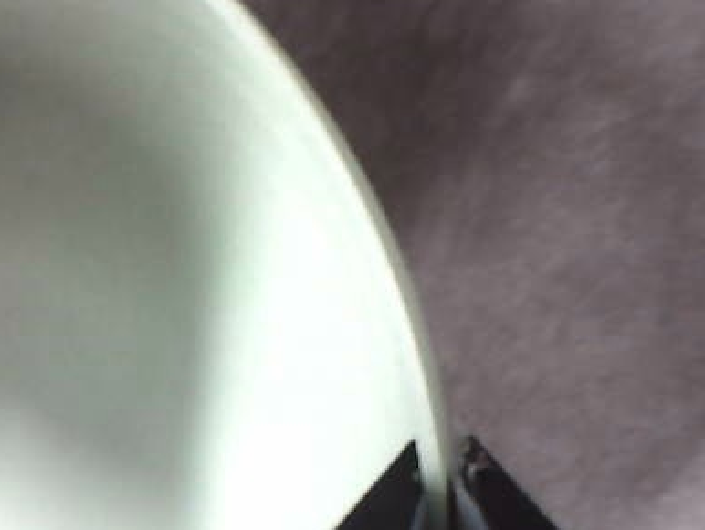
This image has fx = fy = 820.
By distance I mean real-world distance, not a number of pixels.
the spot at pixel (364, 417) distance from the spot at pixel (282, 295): 2.9 cm.
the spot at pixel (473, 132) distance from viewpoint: 22.6 cm.
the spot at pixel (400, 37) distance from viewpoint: 23.7 cm.
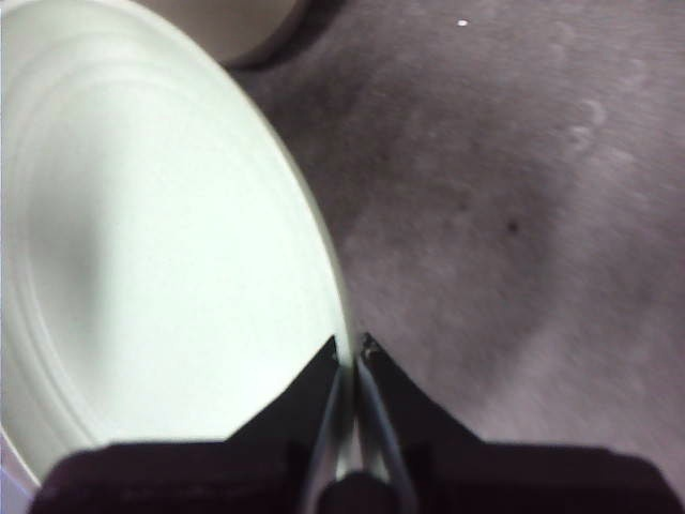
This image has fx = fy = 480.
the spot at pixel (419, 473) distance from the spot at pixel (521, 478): 1.6 cm.
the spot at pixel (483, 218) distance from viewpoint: 21.3 cm.
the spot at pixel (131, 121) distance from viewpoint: 16.0 cm.
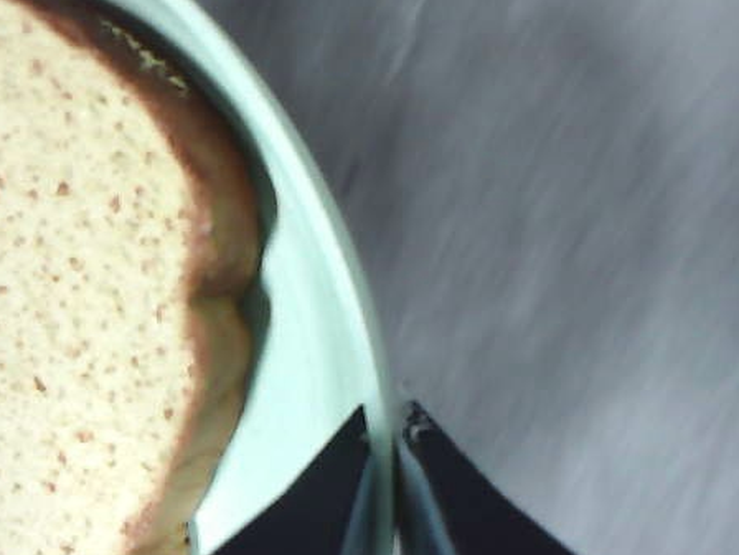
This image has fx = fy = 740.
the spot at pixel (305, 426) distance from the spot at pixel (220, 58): 8.0 cm.
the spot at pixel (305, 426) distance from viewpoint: 15.7 cm.
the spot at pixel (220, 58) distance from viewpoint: 11.0 cm.
